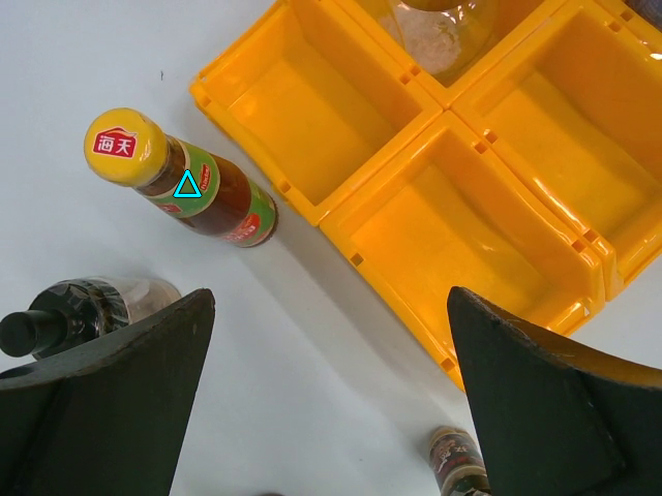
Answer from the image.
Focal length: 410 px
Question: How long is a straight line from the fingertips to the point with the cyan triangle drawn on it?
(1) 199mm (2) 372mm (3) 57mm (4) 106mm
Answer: 4

